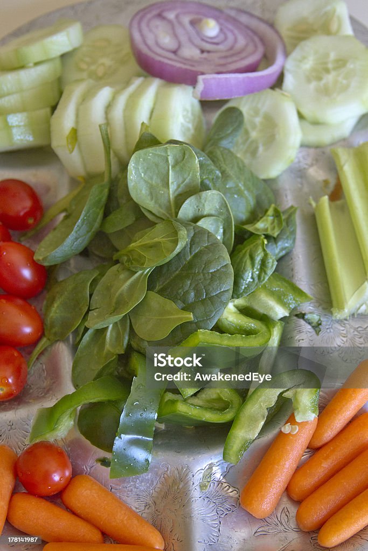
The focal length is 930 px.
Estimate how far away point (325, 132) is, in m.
0.536
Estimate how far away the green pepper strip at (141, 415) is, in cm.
42.7
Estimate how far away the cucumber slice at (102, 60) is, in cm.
54.7
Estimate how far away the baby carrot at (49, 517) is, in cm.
42.1
